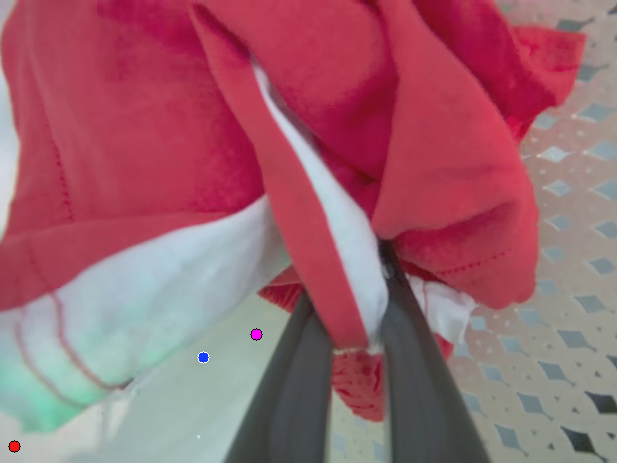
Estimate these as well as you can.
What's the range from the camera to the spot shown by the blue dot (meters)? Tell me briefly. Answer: Estimated at 0.17 m.
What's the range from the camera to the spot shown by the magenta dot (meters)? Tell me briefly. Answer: Approximately 0.17 m.
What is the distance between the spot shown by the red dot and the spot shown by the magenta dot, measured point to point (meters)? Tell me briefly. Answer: About 0.11 m, straight-line.
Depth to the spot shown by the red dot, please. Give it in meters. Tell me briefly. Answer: Around 0.15 m.
